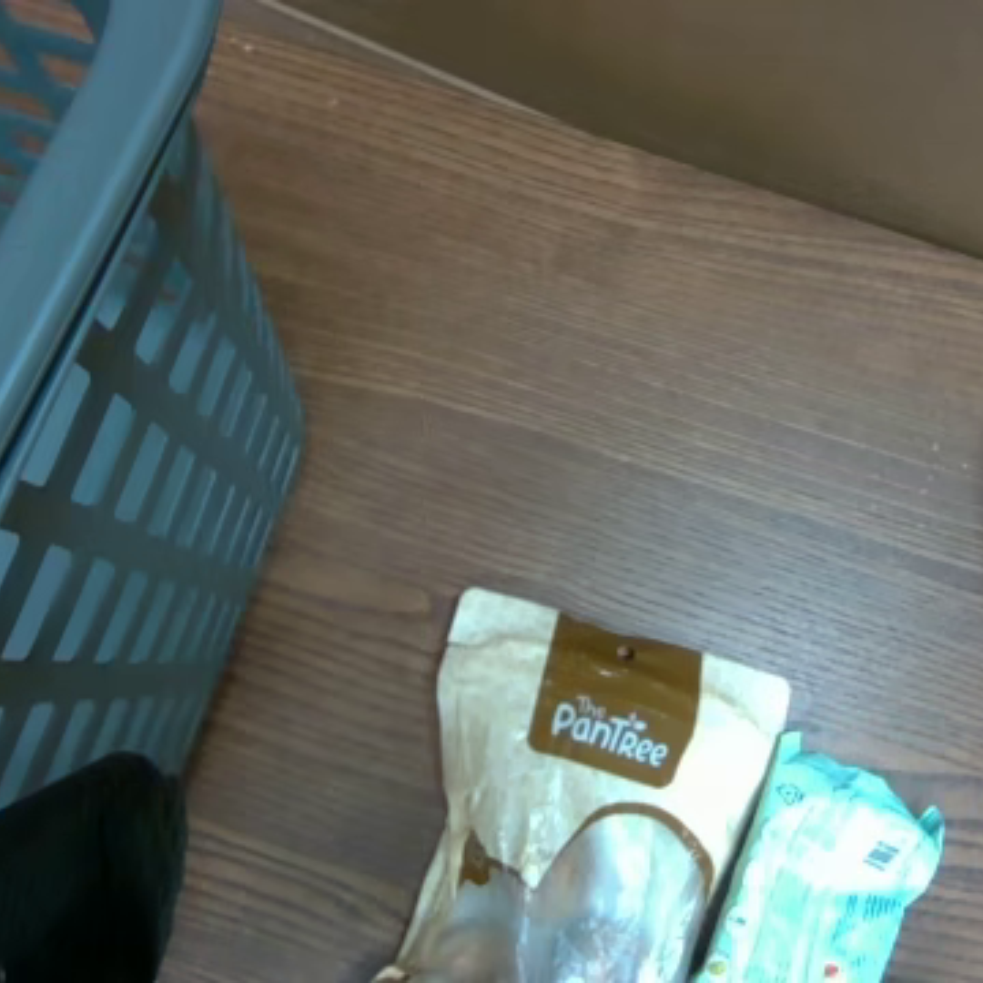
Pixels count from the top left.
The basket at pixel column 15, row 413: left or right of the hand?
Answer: left
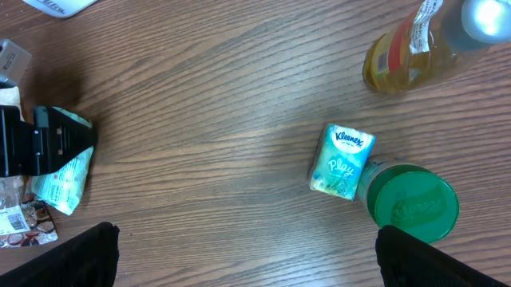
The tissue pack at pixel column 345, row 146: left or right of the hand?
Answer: right
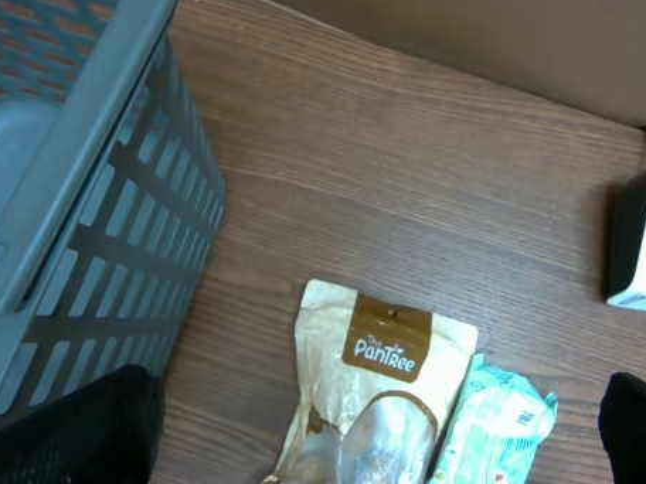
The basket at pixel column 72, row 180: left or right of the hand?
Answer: left
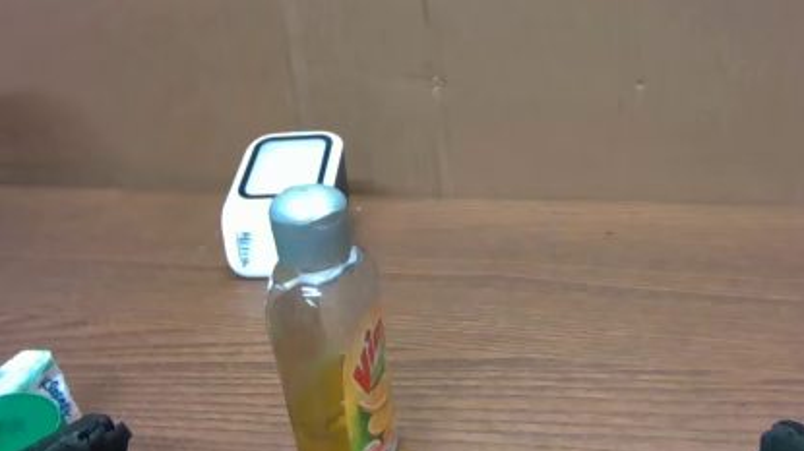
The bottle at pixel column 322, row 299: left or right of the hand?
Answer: left
